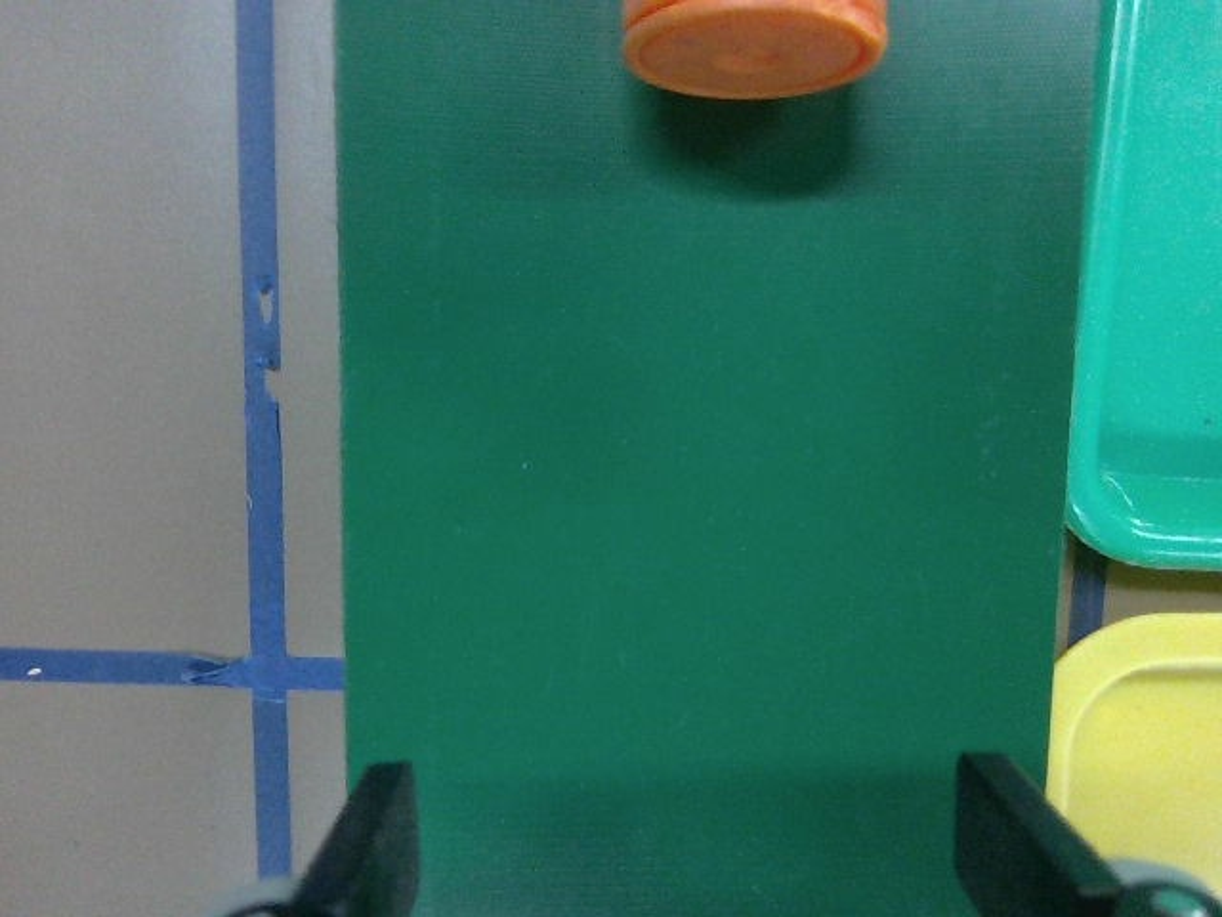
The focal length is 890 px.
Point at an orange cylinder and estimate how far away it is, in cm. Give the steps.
Location: (715, 48)
Endpoints: (625, 49), (883, 49)
Size in pixels = 883 − 625 = 258 px
Actual size ≈ 4.3 cm
Distance from the camera = focal length × actual size / size in pixels = 890 × 4.3 / 258 = 14.8 cm
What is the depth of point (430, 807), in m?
0.190
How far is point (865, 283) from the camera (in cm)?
17.8
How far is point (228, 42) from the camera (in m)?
0.238
